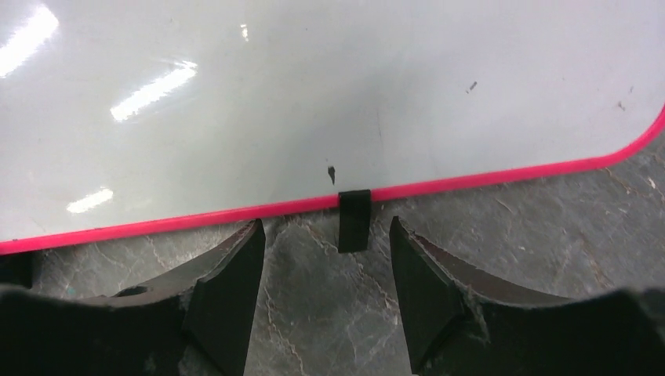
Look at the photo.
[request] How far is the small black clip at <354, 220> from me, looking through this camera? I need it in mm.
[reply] 142 mm.
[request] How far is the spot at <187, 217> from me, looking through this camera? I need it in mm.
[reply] 139 mm.
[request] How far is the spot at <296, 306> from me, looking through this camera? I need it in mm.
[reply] 162 mm.
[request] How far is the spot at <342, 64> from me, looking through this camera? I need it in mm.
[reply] 116 mm.
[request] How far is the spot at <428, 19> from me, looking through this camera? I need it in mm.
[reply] 111 mm.
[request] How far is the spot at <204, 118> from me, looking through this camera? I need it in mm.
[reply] 120 mm.
